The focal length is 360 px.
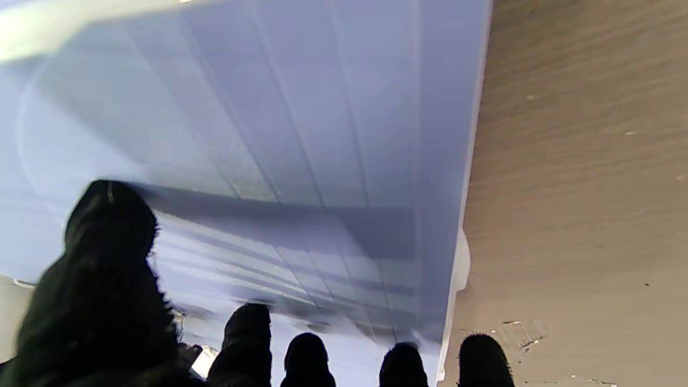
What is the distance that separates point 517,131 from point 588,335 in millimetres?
173

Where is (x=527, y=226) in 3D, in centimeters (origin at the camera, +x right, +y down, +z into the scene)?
(6.8, 1.2, 13.5)

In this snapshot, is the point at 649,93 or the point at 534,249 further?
the point at 534,249

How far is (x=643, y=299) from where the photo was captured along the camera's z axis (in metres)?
0.168

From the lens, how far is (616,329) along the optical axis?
197 mm

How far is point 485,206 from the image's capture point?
0.128 m

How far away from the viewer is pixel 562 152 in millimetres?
106

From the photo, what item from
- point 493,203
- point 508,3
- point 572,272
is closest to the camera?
point 508,3

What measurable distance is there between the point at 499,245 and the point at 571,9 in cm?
9.1

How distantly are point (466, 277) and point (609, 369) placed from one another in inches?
6.84

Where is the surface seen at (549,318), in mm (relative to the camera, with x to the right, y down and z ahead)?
(111, 68, 195)

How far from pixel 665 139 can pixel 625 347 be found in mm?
179

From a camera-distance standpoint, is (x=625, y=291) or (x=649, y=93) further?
(x=625, y=291)

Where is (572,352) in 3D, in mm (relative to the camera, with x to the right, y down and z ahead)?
(149, 104, 232)

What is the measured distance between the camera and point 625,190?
115 mm

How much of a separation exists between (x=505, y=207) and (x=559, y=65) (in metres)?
0.054

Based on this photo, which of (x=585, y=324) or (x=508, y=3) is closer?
(x=508, y=3)

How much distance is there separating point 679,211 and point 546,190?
44 mm

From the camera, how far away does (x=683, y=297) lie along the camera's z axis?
0.532 feet

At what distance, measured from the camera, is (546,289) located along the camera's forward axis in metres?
0.170

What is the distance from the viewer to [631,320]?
0.186m

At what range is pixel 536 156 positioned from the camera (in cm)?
10.9

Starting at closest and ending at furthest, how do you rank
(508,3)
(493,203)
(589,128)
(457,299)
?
(508,3) < (589,128) < (493,203) < (457,299)
